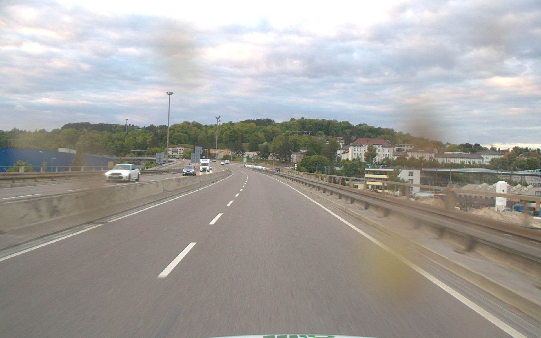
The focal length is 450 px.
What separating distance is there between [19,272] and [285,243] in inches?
185

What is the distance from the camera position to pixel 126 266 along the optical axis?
6948 millimetres

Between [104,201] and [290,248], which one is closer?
[290,248]

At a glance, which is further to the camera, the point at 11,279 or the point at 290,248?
the point at 290,248

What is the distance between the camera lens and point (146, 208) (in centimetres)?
1689

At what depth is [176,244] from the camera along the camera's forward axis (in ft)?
29.5

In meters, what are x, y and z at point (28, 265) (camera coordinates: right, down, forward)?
(-3.79, 1.46, 7.00)

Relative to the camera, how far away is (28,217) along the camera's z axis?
34.3ft

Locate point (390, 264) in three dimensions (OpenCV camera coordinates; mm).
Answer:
(1846, 1495, 7291)

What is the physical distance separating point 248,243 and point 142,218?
5334 mm

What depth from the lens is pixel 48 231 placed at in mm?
10015

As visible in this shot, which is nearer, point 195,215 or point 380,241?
point 380,241

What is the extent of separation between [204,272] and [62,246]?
3.89 meters

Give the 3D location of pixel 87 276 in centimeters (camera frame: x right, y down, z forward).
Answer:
(-261, 146, 632)

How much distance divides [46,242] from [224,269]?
4.40 metres

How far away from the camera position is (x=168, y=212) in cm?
1531

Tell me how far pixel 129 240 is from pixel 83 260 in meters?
1.93

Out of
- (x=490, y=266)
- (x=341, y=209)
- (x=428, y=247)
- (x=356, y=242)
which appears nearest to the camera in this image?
(x=490, y=266)

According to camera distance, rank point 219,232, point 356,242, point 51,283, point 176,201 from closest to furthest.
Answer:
point 51,283 → point 356,242 → point 219,232 → point 176,201

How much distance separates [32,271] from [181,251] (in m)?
2.46

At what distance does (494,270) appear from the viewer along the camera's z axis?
6.05 metres

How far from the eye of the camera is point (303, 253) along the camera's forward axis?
807cm

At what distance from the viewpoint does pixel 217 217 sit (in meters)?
14.0
